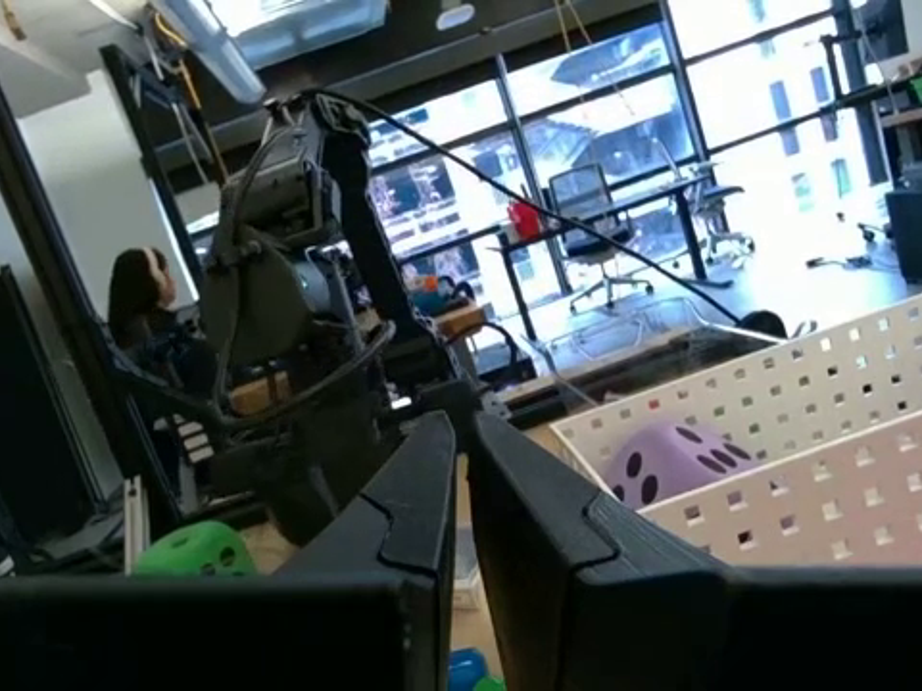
1. Would the white basket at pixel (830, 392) remain out ahead of the end effector after it moves 200 millimetres forward? Return JSON.
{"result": true}
2. Fingertips to the purple die: how far, in millimetres? Return JSON.
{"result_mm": 279}
3. Is the target, the white basket, left or right of where the fingers are? Return JSON.
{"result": "right"}
